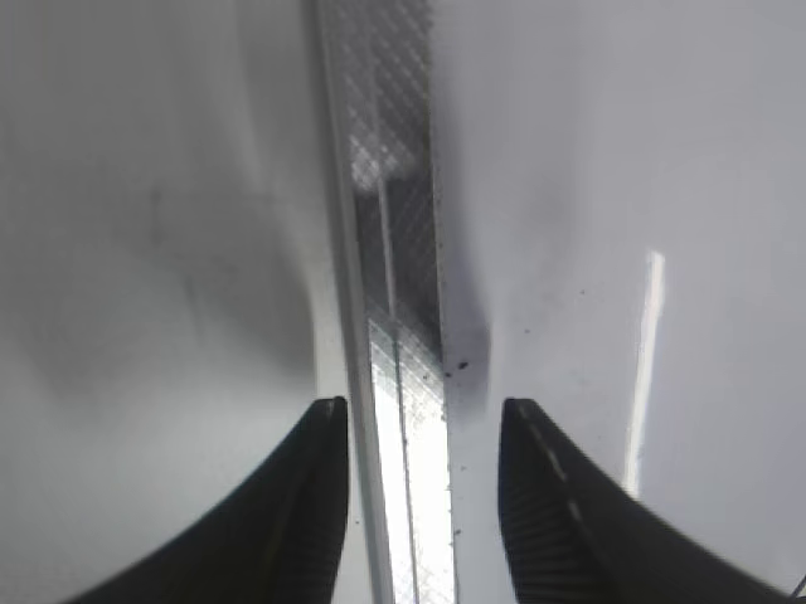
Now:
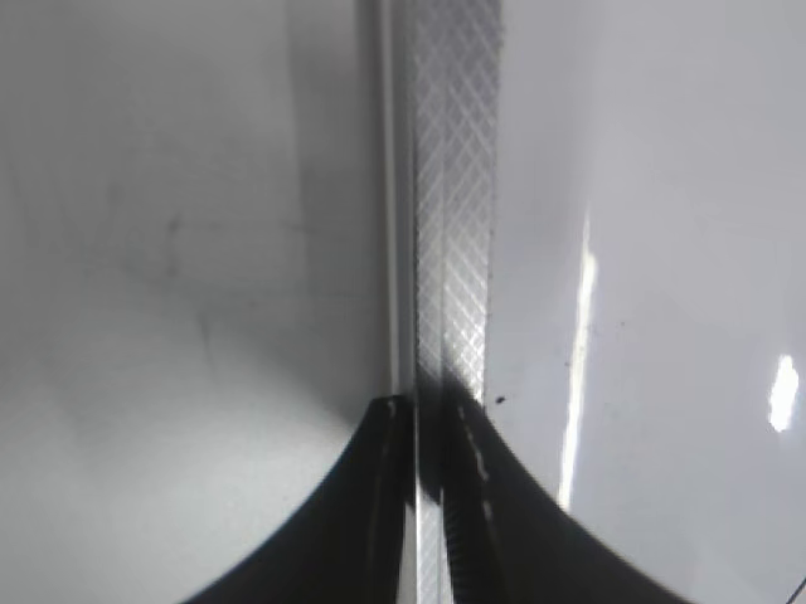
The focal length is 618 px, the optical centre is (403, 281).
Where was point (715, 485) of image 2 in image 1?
[726, 459]
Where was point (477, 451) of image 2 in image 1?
on the gripper
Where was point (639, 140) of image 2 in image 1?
[624, 117]
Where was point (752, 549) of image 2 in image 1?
[769, 526]
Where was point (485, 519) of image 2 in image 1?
on the gripper
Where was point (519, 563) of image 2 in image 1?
on the gripper
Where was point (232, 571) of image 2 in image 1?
on the gripper
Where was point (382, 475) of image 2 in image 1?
on the gripper
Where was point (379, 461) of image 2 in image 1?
on the gripper
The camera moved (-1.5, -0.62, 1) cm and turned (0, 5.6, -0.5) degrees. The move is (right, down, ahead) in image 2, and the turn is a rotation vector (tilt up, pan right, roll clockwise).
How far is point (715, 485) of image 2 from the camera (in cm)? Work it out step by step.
In image 1: (726, 459)
Lens distortion: small
Without the rotation = (726, 459) rotated by (0, -5.6, 0.5) degrees = (651, 454)
Shift in x = 651 - 715 = -64 px
Pixels from centre = 651 - 403 = 248 px
Depth = (focal length * move right - pixels from centre * move ahead) / shift = (618 * (-1.5) - 248 * 1) / (-64) = (-927 - 248) / (-64) = -1175 / (-64) = 18.4 cm
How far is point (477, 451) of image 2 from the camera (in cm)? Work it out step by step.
In image 1: it moves with the camera, so can't triangulate
Estimated depth ~ 9.5 cm
